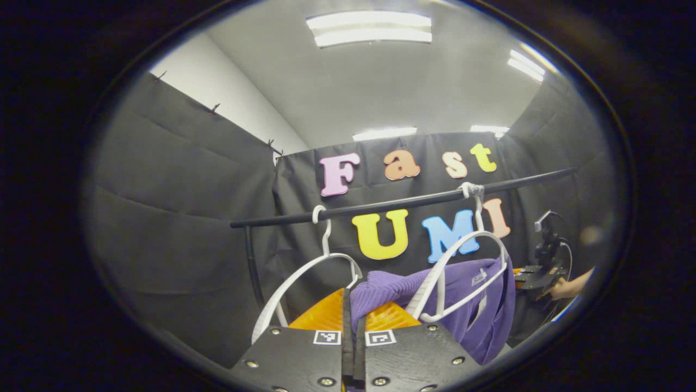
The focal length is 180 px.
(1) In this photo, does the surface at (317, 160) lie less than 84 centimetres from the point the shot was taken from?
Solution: No.
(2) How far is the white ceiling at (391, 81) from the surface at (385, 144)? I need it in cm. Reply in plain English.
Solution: Around 121.3 centimetres.
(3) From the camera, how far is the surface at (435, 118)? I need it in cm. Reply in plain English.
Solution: Roughly 225.7 centimetres.
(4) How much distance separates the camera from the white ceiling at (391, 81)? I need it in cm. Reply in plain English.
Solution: It's roughly 158.2 centimetres from the lens.
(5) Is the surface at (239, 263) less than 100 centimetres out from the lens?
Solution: Yes.
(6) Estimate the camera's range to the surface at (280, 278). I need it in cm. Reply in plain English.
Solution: I'd say 85.1 centimetres.
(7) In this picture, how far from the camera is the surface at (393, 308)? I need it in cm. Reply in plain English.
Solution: About 9.3 centimetres.
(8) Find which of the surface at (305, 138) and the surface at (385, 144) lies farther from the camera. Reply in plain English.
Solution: The surface at (305, 138) is further.
